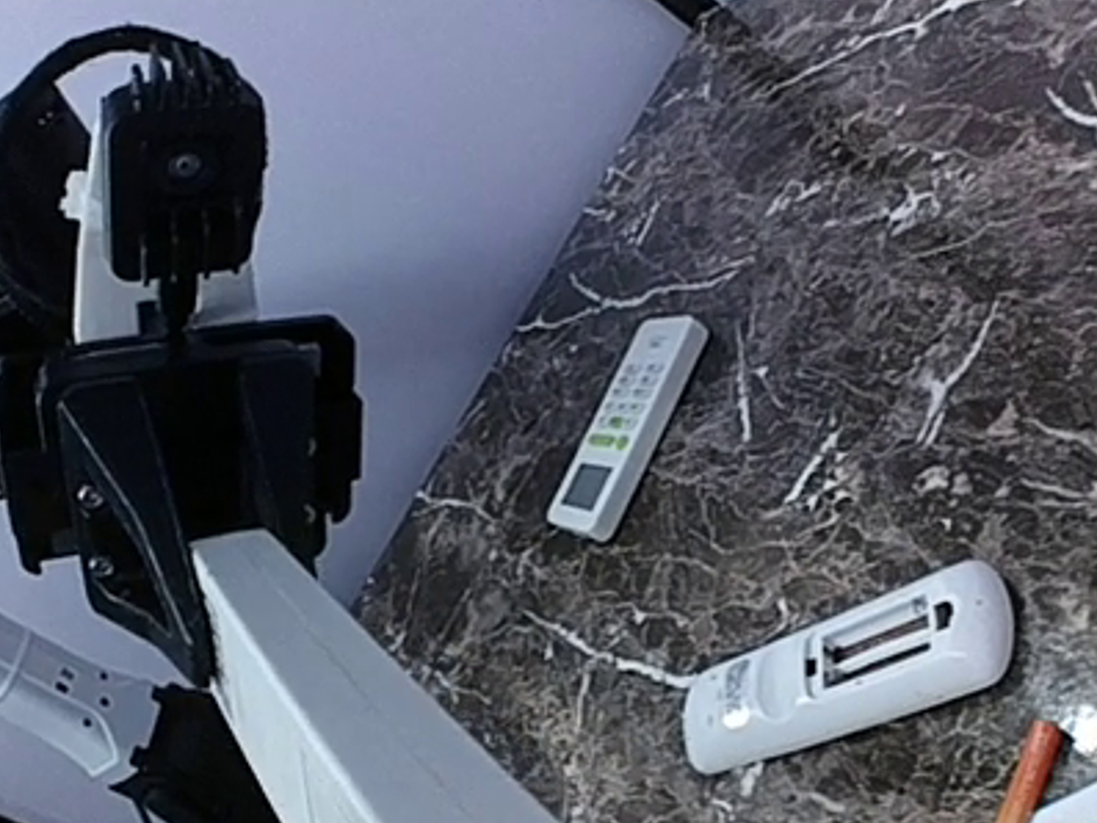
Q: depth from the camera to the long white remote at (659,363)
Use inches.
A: 20.6 inches
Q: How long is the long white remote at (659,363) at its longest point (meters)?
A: 0.139 meters
